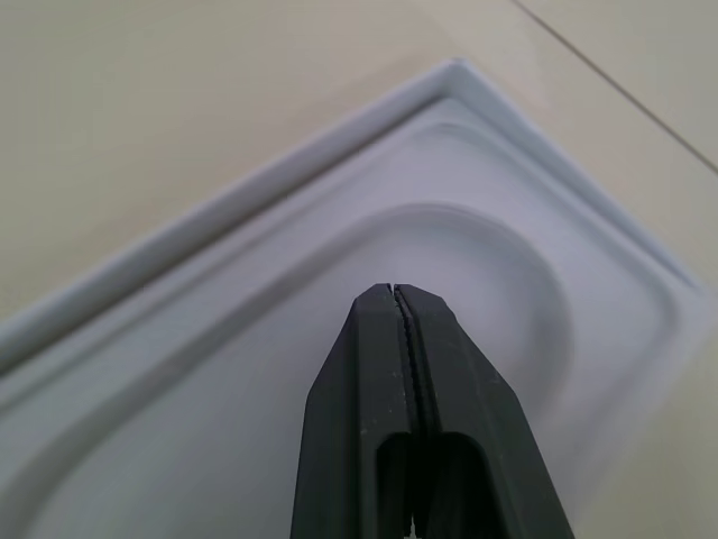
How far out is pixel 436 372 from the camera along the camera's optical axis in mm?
64

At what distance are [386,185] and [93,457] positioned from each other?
0.086 m

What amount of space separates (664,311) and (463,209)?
0.057 m

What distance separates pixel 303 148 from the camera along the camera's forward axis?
0.114 m

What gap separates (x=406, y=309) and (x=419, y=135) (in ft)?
0.211

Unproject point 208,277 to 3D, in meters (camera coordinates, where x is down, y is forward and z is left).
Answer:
(0.002, 0.095, 0.031)

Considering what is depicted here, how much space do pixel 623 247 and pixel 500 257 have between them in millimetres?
36

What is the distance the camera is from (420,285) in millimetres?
107

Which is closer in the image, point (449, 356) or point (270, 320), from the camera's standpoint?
point (449, 356)

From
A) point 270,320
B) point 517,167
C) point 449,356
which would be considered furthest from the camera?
point 517,167

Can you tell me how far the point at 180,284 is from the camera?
0.094 meters

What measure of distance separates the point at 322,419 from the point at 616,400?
0.075 metres

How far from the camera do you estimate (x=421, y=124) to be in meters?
0.127

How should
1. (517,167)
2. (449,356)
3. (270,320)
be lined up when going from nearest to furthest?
(449,356) → (270,320) → (517,167)

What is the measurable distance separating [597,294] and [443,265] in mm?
40

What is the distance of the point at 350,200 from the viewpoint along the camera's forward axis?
0.363 feet

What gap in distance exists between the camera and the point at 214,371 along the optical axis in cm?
8.7

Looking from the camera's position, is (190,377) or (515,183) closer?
(190,377)

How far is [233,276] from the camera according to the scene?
0.315 feet

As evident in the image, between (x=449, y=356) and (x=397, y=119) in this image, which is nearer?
(x=449, y=356)

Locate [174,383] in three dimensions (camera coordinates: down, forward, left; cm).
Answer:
(2.2, 8.5, 3.5)

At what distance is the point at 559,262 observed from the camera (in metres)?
0.113

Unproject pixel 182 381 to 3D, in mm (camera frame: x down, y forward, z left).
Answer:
(22, 86, 33)
